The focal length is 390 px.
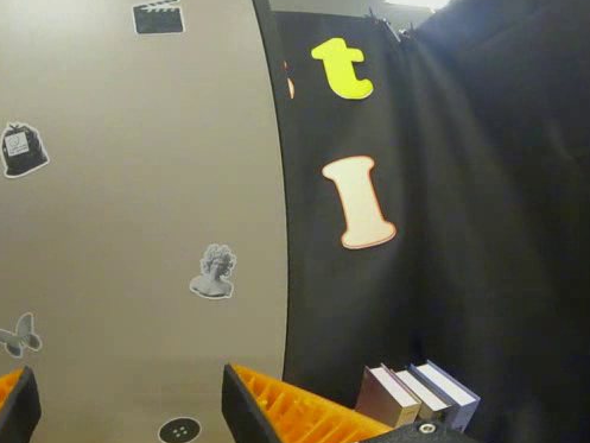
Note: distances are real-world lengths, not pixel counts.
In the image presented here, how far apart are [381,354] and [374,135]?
0.703 meters

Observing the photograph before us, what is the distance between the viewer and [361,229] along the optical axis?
1047 millimetres

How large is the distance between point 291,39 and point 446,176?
754 mm

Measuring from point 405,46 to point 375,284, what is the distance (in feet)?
3.072

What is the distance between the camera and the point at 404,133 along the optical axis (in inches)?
45.92

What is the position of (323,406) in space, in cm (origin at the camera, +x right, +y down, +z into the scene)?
(1.6, 6.9, 11.6)

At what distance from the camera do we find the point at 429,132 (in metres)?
1.120

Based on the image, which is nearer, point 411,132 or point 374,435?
point 374,435

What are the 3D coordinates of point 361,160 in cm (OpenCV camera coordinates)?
(20.8, -19.4, 111.8)

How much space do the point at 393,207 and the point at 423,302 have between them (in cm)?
31.0

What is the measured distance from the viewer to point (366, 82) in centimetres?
122.3

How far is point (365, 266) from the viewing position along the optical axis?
101.7cm

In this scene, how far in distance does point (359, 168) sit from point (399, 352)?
0.590 meters

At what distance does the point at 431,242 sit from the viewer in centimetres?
103.9

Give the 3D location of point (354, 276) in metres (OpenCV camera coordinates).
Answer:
(0.166, 0.160, 1.004)

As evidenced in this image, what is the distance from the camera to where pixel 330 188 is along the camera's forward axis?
107.3 centimetres

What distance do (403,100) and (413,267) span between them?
602 mm

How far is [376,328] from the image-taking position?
3.220 ft

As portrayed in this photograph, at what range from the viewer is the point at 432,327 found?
3.218ft
